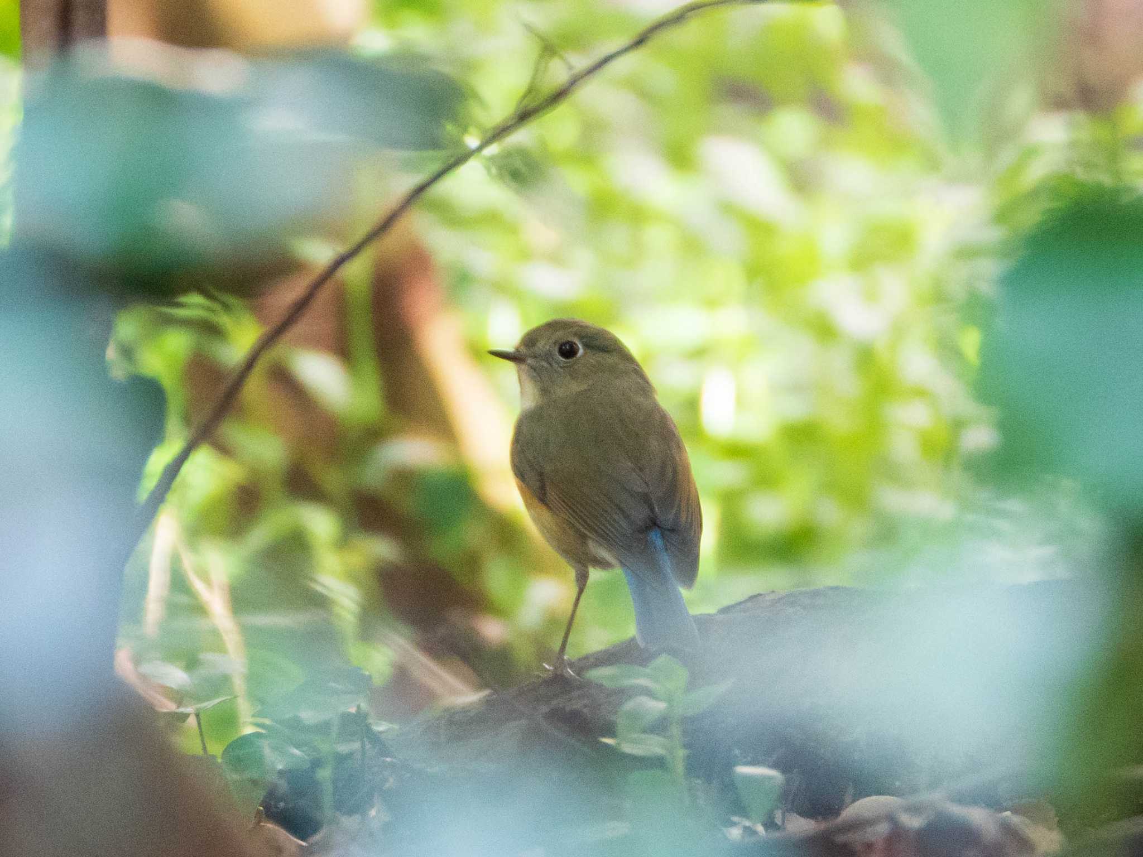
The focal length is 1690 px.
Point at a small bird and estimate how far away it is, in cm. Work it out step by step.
Position in the image: (605, 473)
Edge pixels: (550, 322), (673, 648)
Apparent size = √((673 - 550)² + (648 - 322)²) = 348 px
True size ≈ 12.3 cm
Depth = focal length × true size / apparent size = 1690 × 12.3 / 348 = 59.7 cm
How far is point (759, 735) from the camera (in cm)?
47.5
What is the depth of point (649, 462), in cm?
58.5
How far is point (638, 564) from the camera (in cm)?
56.4
